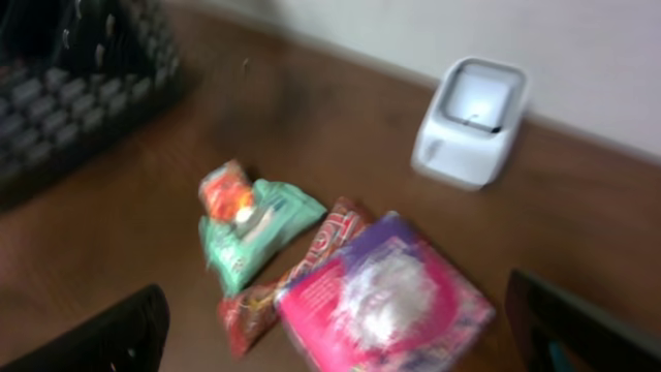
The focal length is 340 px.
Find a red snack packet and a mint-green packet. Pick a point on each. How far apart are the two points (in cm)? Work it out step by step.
Red snack packet: at (246, 310), depth ≈ 29.5 cm
Mint-green packet: at (240, 249), depth ≈ 32.0 cm
Gap across the image ≈ 5.1 cm
Depth gap = 32.0 − 29.5 = 2.5 cm
Straight-line distance = √(gap across the image² + depth gap²) = √(5.1² + 2.5²) = 5.7 cm
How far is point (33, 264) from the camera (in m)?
0.366
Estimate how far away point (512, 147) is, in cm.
41.8
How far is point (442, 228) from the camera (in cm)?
35.7
